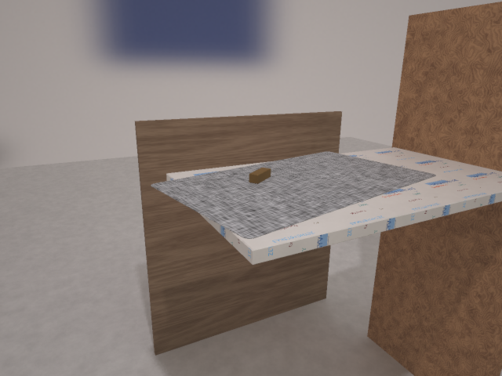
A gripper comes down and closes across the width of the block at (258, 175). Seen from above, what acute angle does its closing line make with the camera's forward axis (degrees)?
62
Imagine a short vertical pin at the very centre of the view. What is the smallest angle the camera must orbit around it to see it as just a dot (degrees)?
72
